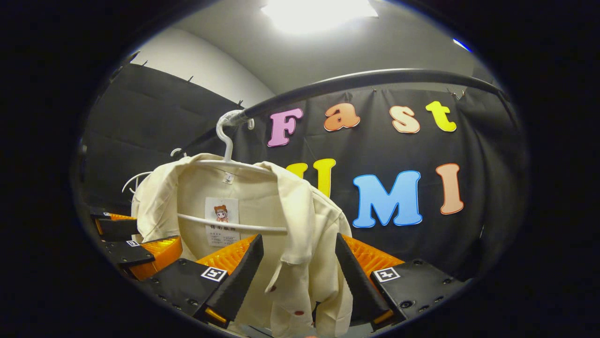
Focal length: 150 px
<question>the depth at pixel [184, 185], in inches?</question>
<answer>Its depth is about 6.6 in.</answer>
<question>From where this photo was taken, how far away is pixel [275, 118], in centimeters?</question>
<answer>107.5 cm.</answer>
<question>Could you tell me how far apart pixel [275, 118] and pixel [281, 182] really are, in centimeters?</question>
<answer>Close to 103.5 cm.</answer>
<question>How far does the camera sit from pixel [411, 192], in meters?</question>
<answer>0.558 m, roughly.</answer>
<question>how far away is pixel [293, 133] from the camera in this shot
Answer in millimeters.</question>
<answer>Approximately 958 mm.</answer>
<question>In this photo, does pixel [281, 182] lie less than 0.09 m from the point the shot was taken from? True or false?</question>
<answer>false</answer>
